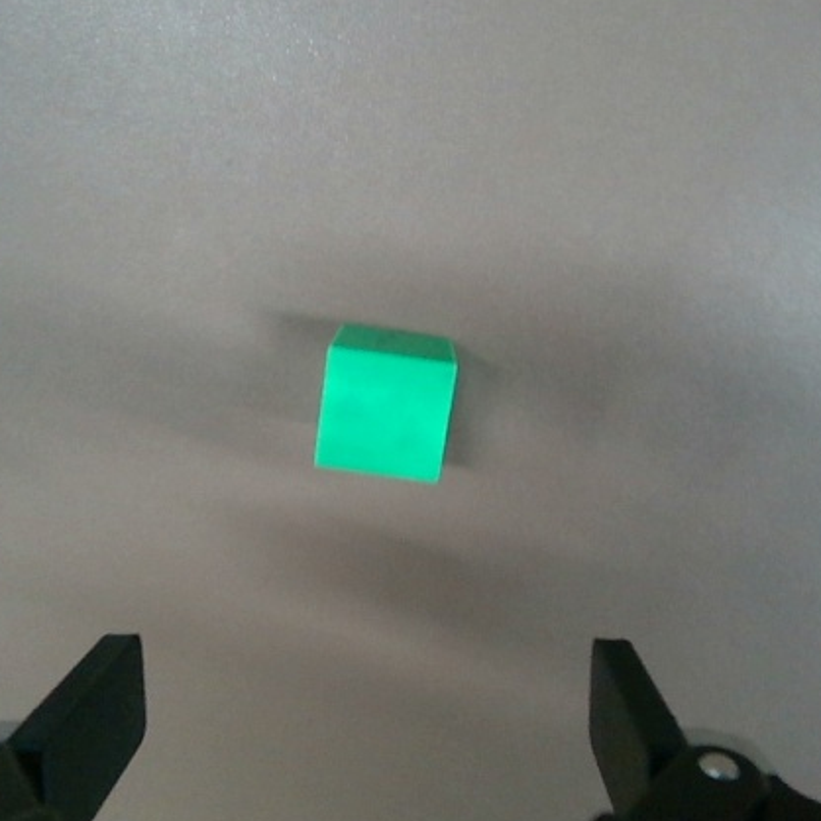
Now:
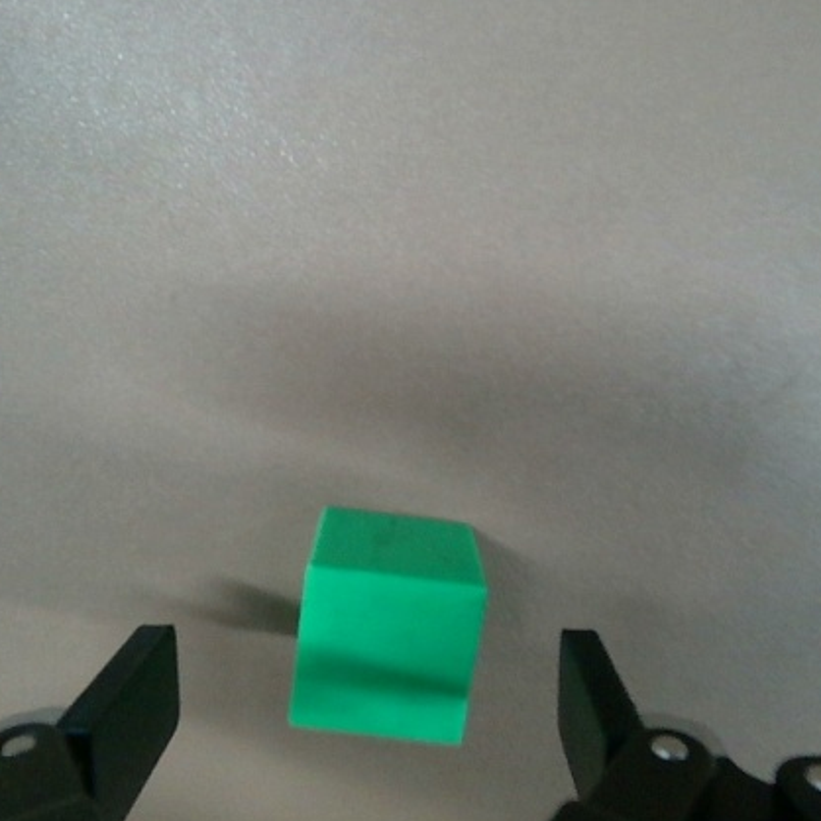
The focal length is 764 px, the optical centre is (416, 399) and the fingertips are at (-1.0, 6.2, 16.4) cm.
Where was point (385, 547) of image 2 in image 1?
[384, 344]
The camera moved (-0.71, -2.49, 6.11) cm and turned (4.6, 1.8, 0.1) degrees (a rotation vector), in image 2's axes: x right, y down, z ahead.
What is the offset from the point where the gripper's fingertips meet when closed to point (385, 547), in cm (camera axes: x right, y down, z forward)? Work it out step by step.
Same point in image 1: (384, 344)
Lens distortion: small
Corrected for the turn = (384, 344) rotated by (-4.6, -1.8, -0.1) degrees = (360, 405)
Disparity in y = 405 - 547 = -142 px
Pixels from centre = 405 - 399 = 6 px
Depth = (focal length × move down - pixels from centre × move ahead) / disparity = (764 × (-2.49) - 6 × 6.11) / (-142) = (-1902.36 - 36.66) / (-142) = -1939.02 / (-142) = 13.7 cm
Right of the camera = (x - centre x) × depth / focal length = (385 - 416) × 13.7 / 764 = -0.6 cm
Down from the camera = (y - centre y) × depth / focal length = (547 - 399) × 13.7 / 764 = 2.7 cm
Offset = (right, down, depth) - fingertips = (-0.6, 2.7, 13.7) - (-1.0, 6.2, 16.4) = (0.4, -3.5, -2.7) cm
Between the fingers? no
